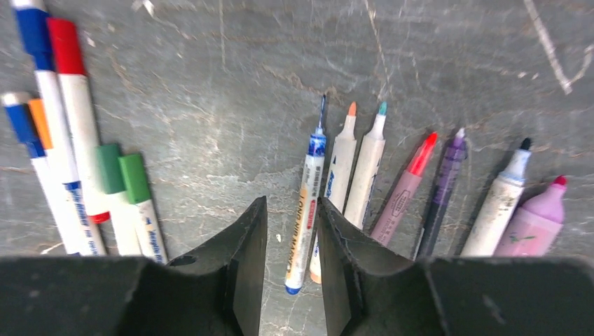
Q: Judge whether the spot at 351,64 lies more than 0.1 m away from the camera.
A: Yep
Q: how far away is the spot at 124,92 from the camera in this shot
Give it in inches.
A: Around 7.2 in
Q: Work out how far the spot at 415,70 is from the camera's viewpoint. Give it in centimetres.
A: Around 16.9 cm
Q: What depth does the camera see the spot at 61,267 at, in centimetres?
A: Around 3.4 cm
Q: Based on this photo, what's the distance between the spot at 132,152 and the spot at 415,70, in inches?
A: Around 7.0 in
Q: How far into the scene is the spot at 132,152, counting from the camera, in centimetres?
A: Around 19.2 cm
